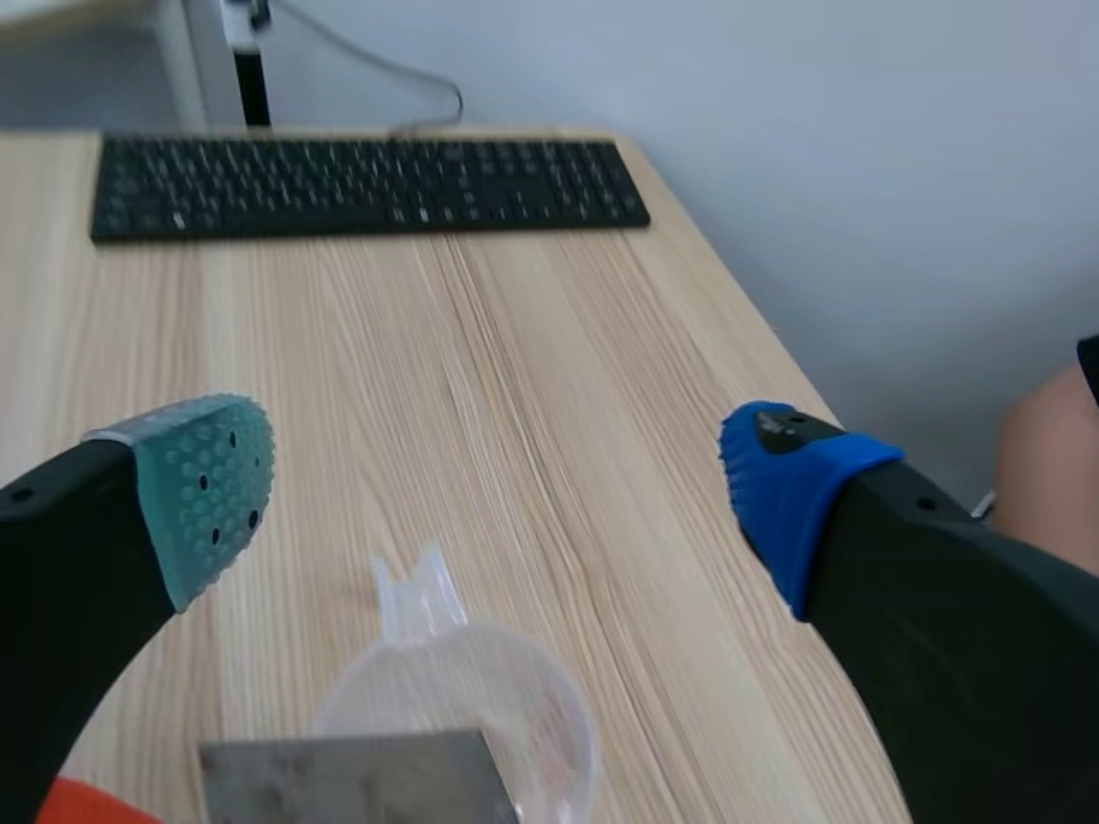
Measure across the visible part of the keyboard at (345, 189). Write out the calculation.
Actual size: about 40.9 cm
Edges: (95, 189), (636, 189)
Size in pixels = 636 - 95 = 541 px
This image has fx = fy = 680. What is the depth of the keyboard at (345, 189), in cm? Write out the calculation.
Depth = focal length * actual size / size in pixels = 680 * 40.9 / 541 = 51.4 cm
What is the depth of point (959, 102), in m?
0.539
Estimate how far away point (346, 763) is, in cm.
28.1
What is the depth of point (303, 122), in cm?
80.4
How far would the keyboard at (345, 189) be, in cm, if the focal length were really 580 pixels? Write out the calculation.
Depth = focal length * actual size / size in pixels = 580 * 40.9 / 541 = 43.8 cm
